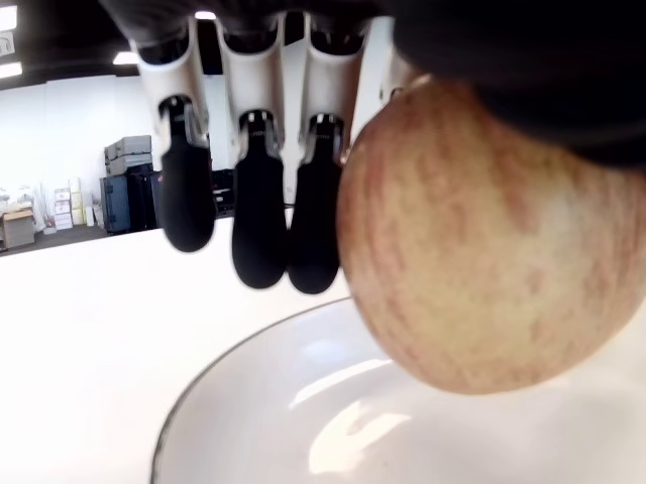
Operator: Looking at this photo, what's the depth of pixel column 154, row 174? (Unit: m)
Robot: 3.643 m or so.
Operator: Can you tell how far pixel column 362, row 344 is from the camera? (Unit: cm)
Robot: About 15.6 cm.
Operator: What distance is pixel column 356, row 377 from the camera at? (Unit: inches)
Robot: Depth: 5.7 in.
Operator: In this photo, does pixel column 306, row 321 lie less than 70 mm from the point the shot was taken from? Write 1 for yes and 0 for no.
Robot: 0
